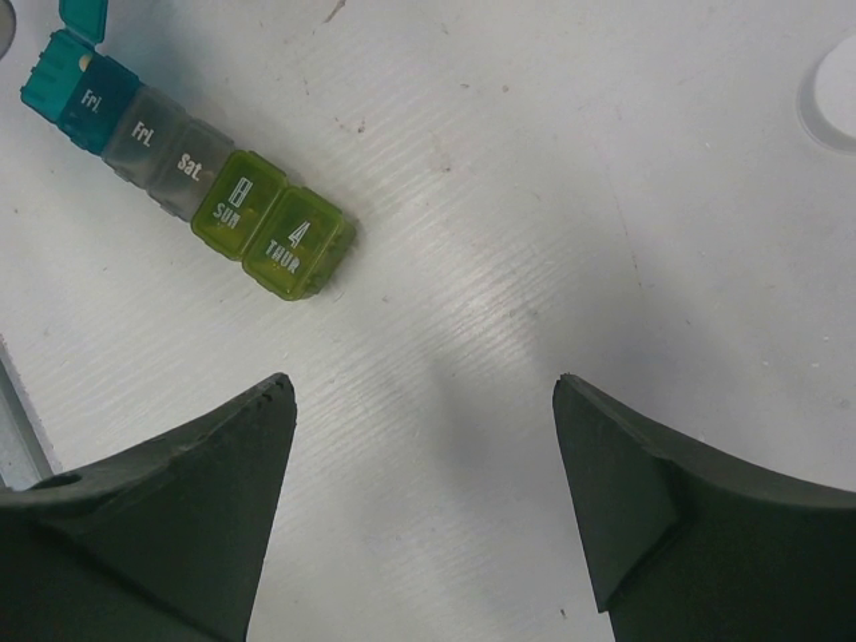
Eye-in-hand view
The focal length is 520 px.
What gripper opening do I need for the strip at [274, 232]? roughly 4.0 cm
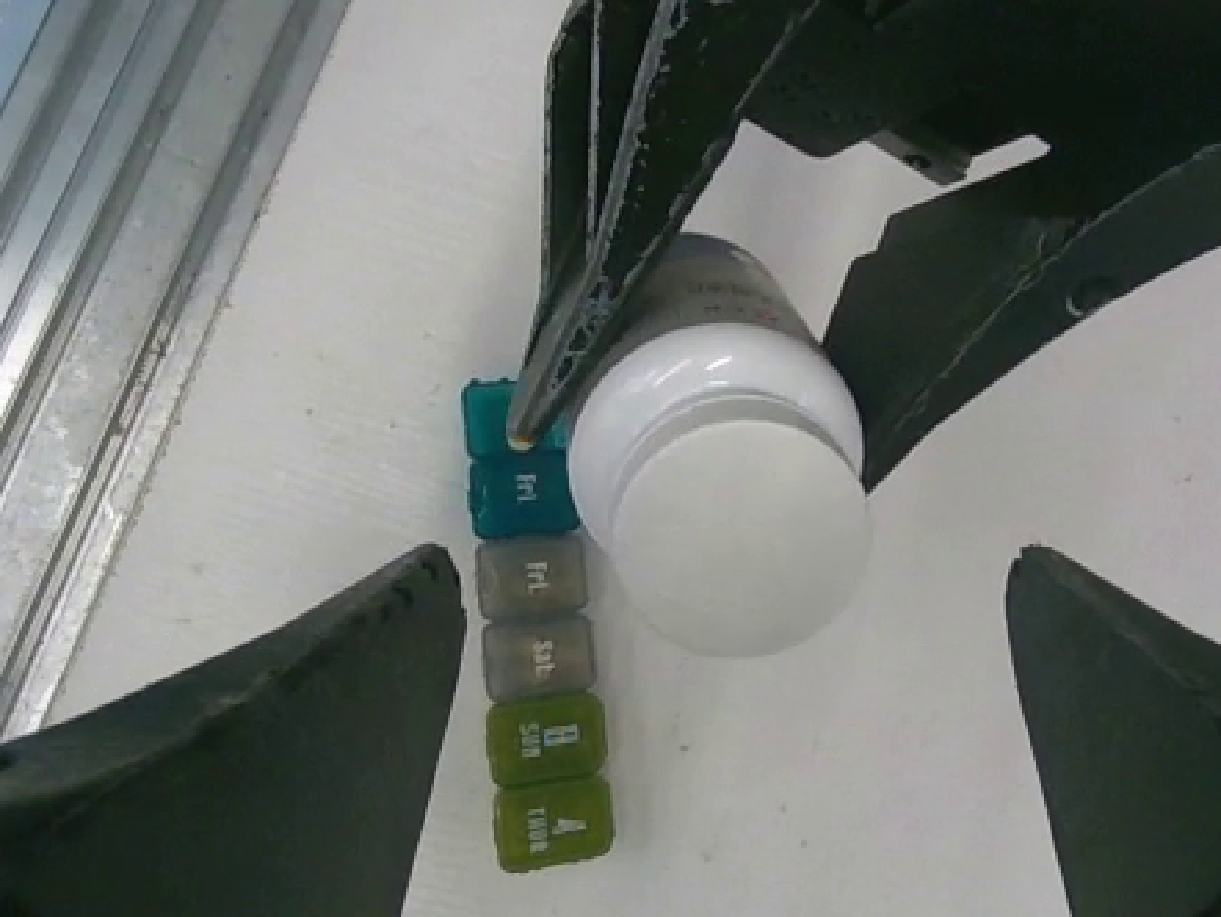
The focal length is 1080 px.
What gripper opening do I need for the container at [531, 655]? roughly 2.4 cm
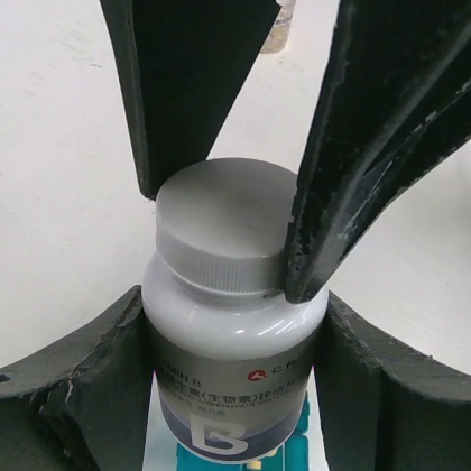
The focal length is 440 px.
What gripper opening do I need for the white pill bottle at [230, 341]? roughly 4.7 cm
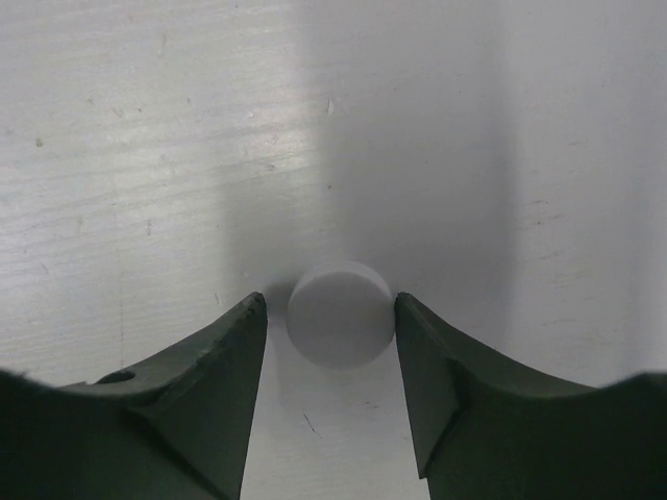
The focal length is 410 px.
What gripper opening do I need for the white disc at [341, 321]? roughly 3.9 cm
